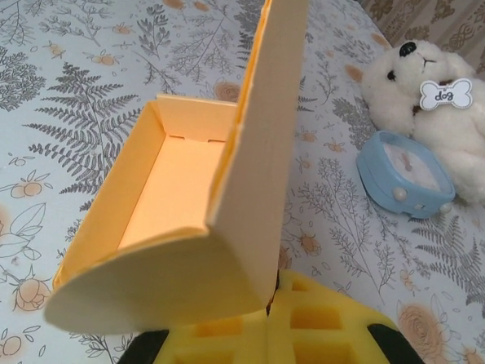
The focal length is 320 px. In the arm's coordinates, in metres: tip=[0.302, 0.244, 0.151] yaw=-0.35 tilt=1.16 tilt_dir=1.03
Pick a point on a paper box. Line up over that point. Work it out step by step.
Paper box: pixel (172, 193)
Going straight down, the gripper lands at: (176, 359)
Offset right in the image ≈ -0.024 m
Offset up in the image ≈ 0.095 m
Image right, in the arm's axes = (cos(yaw), sin(yaw)) = (cos(-0.35), sin(-0.35)) = (0.939, -0.343)
Image up, in the arm's axes = (-sin(yaw), cos(yaw)) = (0.343, 0.939)
Move = offset right × image right + offset up × image up = -0.024 × (0.939, -0.343) + 0.095 × (0.343, 0.939) = (0.010, 0.097) m
Goal = tip + move = (0.302, 0.244) + (0.010, 0.097) = (0.312, 0.341) m
Distance to move = √(0.010² + 0.097²) = 0.098 m
Already lined up (within 0.02 m)? 0.098 ≥ 0.02, so no
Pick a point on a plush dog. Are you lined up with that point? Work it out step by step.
Plush dog: pixel (440, 119)
Going straight down, the gripper lands at: (176, 359)
Offset right in the image ≈ 0.252 m
Offset up in the image ≈ 0.240 m
Image right, in the arm's axes = (cos(yaw), sin(yaw)) = (cos(-0.35), sin(-0.35)) = (0.939, -0.343)
Image up, in the arm's axes = (-sin(yaw), cos(yaw)) = (0.343, 0.939)
Move = offset right × image right + offset up × image up = 0.252 × (0.939, -0.343) + 0.240 × (0.343, 0.939) = (0.319, 0.139) m
Goal = tip + move = (0.302, 0.244) + (0.319, 0.139) = (0.621, 0.383) m
Distance to move = √(0.319² + 0.139²) = 0.348 m
Lined up (within 0.02 m)? 0.348 ≥ 0.02, so no
